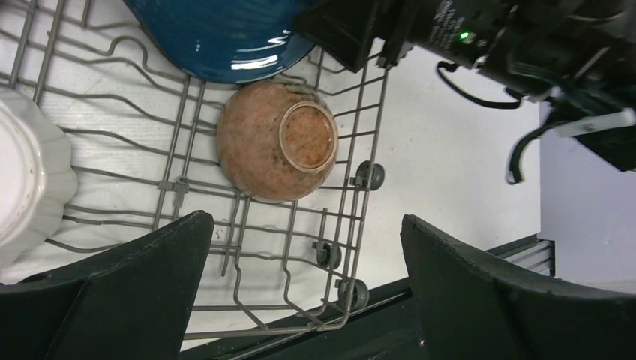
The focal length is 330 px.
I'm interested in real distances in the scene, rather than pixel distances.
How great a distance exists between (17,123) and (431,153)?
48.8 cm

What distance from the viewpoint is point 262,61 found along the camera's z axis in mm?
308

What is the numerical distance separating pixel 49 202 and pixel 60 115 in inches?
3.23

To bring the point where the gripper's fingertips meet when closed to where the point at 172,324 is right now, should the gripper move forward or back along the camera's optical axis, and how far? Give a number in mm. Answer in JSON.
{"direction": "back", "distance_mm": 38}

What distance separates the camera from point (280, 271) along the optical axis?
370 mm

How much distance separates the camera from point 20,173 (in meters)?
0.200

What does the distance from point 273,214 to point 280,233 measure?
24 mm

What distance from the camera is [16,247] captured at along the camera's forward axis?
205mm

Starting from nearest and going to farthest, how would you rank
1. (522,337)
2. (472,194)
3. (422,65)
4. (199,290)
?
(522,337) → (199,290) → (422,65) → (472,194)

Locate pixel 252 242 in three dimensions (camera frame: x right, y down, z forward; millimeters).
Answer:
(-69, 63, 350)

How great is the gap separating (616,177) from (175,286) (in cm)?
86.2

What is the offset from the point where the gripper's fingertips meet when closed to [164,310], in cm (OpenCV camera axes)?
(-4.4, 2.4, -4.4)

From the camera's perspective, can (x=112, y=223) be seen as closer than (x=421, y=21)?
No

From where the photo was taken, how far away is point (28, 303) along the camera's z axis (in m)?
0.056

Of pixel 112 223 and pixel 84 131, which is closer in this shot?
pixel 84 131

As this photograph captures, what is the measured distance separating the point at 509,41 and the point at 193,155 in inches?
10.90

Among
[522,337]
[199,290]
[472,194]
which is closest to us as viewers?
[522,337]

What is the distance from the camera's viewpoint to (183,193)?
304mm

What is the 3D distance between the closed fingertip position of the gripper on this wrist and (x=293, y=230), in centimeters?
23.2

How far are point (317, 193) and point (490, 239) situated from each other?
41.6 cm

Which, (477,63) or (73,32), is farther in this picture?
(73,32)

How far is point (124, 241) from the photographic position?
28.2cm

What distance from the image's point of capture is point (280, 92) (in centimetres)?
29.3

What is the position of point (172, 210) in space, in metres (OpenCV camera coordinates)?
(-0.135, 0.025, 0.303)

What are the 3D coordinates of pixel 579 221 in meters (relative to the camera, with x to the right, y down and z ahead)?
(0.590, 0.084, 0.717)

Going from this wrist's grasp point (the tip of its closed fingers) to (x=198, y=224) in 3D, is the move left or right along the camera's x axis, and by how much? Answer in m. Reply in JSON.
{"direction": "left", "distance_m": 0.043}

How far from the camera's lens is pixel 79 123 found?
0.263m
